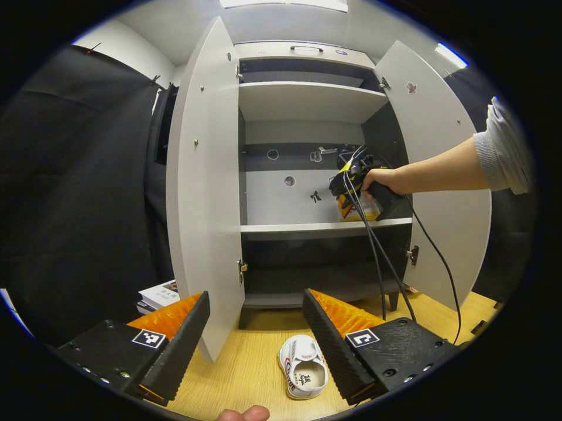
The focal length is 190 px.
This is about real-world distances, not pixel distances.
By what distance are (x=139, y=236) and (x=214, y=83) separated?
801mm

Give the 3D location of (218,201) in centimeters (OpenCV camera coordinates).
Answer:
(-9.3, -1.6, 26.7)

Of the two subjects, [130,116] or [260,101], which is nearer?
[260,101]

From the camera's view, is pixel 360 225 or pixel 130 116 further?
pixel 130 116

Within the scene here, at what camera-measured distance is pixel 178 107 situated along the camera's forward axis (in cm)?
15.1

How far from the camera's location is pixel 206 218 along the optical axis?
21.9cm

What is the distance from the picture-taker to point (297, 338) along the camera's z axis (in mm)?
331

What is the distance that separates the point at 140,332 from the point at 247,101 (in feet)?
2.051

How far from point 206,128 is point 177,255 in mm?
191

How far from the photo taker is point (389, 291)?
365 mm

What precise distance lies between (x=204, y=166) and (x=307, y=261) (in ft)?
1.671

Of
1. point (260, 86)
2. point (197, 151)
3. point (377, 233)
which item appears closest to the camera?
point (197, 151)

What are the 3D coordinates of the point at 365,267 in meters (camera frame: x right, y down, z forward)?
(0.279, 0.207, 0.539)

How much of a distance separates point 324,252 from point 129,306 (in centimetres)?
88.2

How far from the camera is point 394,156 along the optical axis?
46.8 cm

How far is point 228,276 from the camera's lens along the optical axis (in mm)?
284

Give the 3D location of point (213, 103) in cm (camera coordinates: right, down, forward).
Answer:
(-10.1, -19.4, 23.5)

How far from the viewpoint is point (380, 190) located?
0.306 meters

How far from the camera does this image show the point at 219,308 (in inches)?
8.88

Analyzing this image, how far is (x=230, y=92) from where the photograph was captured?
1.078 feet

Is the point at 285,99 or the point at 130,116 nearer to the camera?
the point at 285,99

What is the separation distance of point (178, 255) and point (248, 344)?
1.150 ft

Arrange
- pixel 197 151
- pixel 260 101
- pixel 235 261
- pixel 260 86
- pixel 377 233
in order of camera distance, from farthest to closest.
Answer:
1. pixel 377 233
2. pixel 260 101
3. pixel 260 86
4. pixel 235 261
5. pixel 197 151
